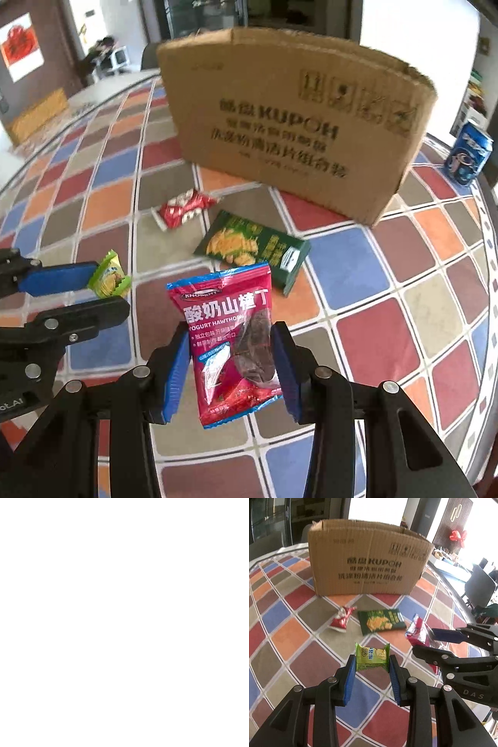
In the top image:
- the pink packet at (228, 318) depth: 10.6 cm
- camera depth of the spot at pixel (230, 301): 10.8 cm
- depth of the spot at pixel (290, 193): 23.7 cm
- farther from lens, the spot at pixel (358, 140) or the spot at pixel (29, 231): the spot at pixel (29, 231)
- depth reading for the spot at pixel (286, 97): 14.7 cm
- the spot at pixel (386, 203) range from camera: 17.7 cm
